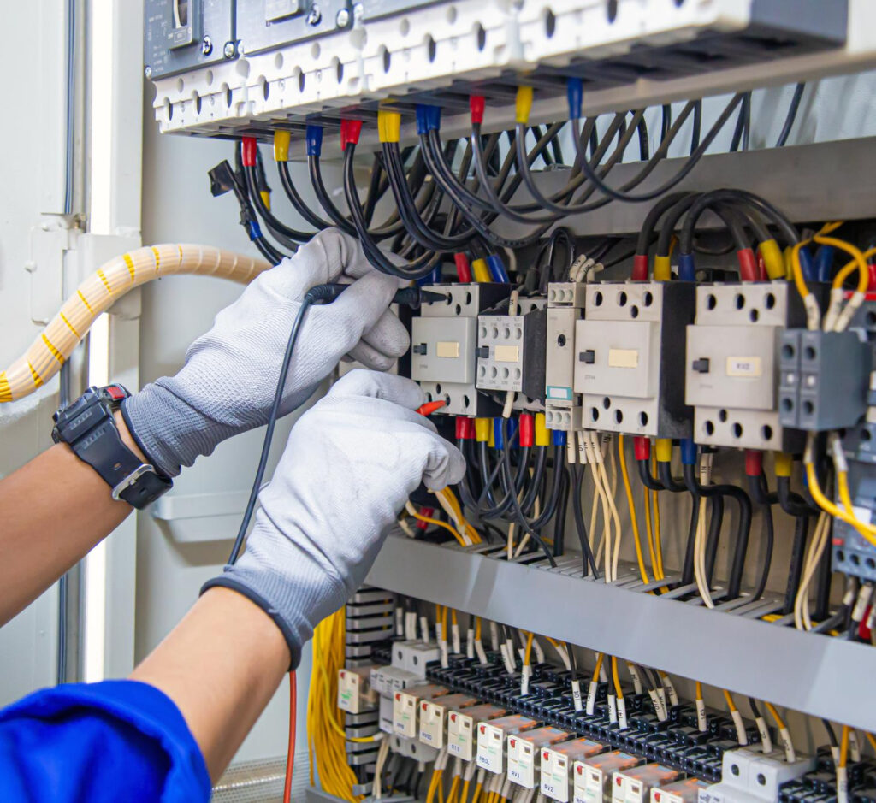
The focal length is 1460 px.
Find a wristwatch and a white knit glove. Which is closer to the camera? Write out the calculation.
Wristwatch: pixel (108, 445), depth ≈ 100.9 cm
White knit glove: pixel (336, 498), depth ≈ 89.1 cm
Depths: 89.1 < 100.9
Answer: white knit glove
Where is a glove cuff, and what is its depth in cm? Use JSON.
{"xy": [287, 591], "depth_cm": 83.9}
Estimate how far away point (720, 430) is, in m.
0.886
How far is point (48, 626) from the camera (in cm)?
115.6
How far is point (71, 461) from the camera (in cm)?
101.7
